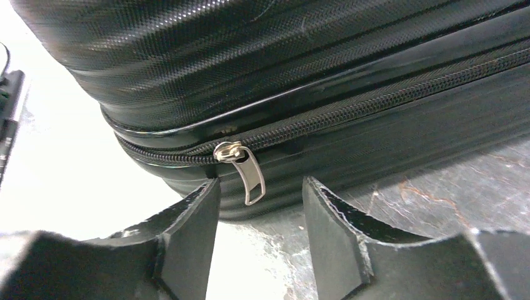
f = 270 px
**On which side, left or right, of the fingers is the zip near (229, 151)?**
Left.

